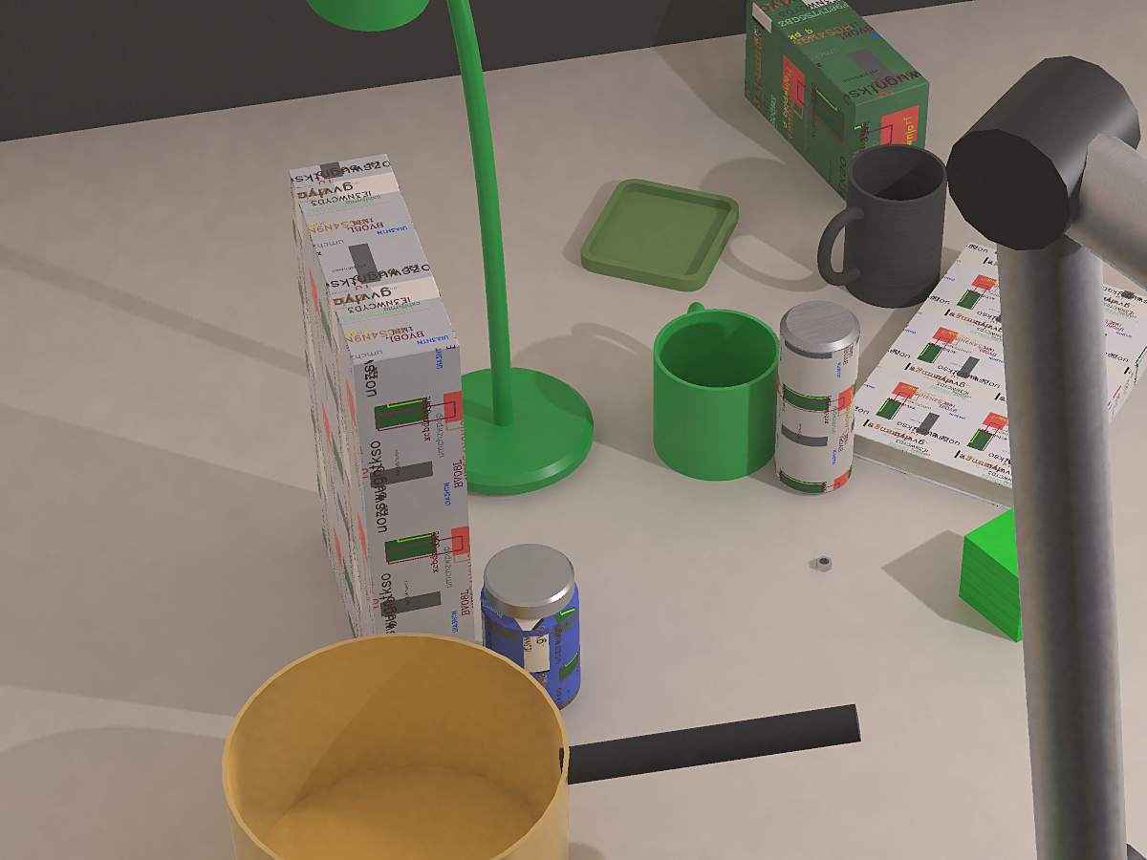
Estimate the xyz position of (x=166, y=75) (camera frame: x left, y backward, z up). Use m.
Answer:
(0.321, -2.401, 0.280)

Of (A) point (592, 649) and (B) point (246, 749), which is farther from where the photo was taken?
(A) point (592, 649)

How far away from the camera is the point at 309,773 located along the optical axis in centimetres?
186.8

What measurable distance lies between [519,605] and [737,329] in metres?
0.338

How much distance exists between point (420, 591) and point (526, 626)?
7.3 centimetres

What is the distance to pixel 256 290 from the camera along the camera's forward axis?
7.416 ft

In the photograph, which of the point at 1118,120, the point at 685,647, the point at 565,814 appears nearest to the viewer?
the point at 1118,120

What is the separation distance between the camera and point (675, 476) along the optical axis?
2098 millimetres

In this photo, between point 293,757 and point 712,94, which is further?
point 712,94

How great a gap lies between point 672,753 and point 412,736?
208mm

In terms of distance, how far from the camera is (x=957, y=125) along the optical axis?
2402mm

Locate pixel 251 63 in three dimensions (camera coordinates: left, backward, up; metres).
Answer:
(0.255, -2.413, 0.290)

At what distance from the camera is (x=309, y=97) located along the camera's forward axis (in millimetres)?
2445

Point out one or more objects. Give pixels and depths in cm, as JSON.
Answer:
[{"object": "mug", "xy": [713, 416], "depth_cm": 205.5}, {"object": "box", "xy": [831, 83], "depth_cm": 228.8}]

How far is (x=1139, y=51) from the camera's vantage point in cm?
247.6

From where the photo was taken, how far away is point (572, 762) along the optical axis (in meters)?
1.748

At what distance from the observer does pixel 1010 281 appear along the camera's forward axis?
1.409 metres

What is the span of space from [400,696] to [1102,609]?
0.504m
